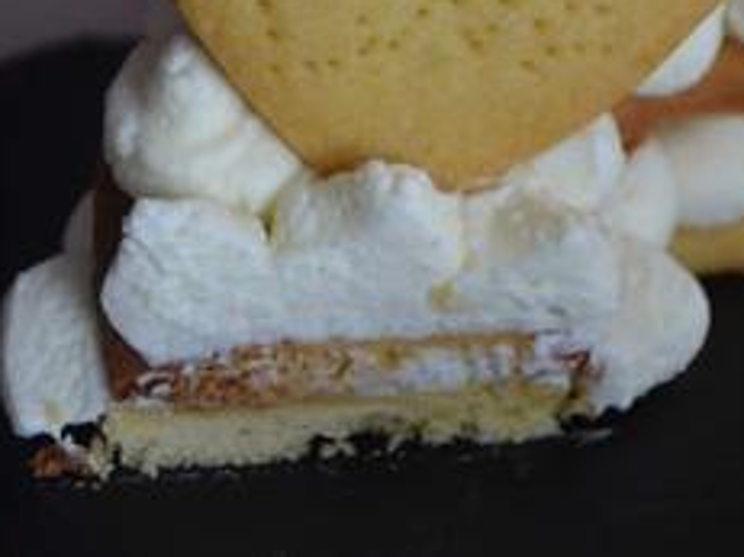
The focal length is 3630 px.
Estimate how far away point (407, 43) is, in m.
0.373
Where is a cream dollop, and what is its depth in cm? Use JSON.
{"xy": [191, 133], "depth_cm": 37.0}
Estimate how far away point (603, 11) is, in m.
0.374
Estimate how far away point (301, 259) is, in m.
0.369
